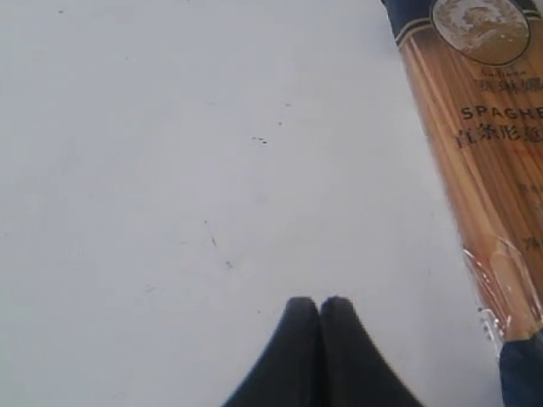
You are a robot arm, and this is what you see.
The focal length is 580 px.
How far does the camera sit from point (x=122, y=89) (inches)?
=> 14.5 in.
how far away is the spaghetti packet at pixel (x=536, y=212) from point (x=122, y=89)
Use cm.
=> 26.4 cm.
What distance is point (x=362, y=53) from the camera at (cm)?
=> 36.1 cm.
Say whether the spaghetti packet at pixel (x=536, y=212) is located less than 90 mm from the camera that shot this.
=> No.
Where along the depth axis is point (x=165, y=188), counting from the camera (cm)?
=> 30.9 cm.
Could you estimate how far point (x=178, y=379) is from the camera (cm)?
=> 24.2 cm.
